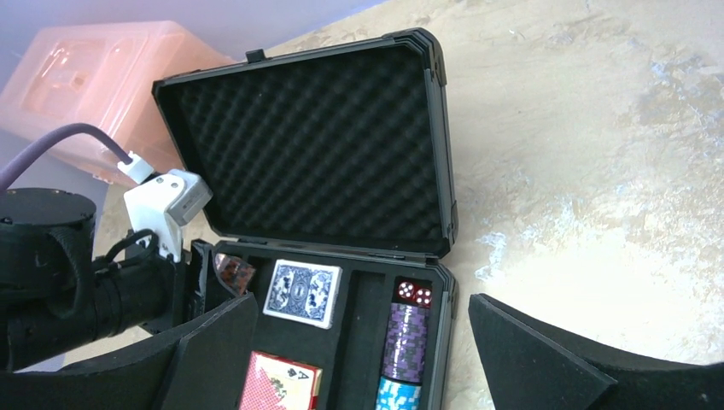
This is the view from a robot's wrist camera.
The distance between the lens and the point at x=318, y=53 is 32.2 centimeters.
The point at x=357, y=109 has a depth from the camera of 35.0 centimeters.
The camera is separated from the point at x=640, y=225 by 35.3 centimeters.
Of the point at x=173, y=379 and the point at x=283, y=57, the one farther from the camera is the point at x=283, y=57.
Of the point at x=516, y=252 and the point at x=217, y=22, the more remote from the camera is the point at x=217, y=22.
